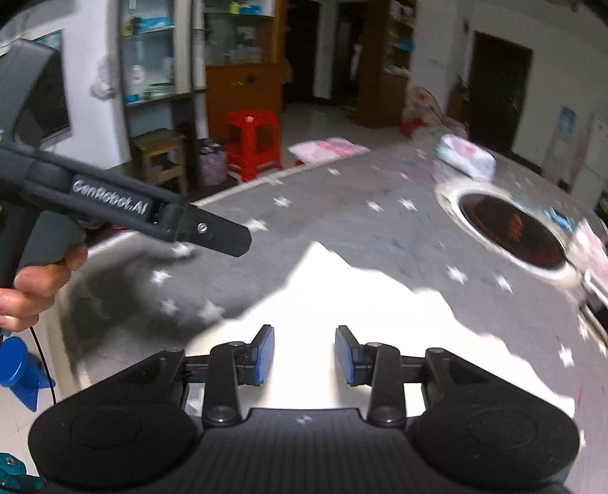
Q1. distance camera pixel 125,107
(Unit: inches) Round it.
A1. About 39in from the camera.

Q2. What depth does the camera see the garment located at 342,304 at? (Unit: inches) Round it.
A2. Depth: 8in.

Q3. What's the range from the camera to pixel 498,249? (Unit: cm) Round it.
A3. 32cm.

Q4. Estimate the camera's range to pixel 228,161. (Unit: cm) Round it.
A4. Looks like 187cm.

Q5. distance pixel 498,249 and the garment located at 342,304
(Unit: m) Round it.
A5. It's about 0.27m.

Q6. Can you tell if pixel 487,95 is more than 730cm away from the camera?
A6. no

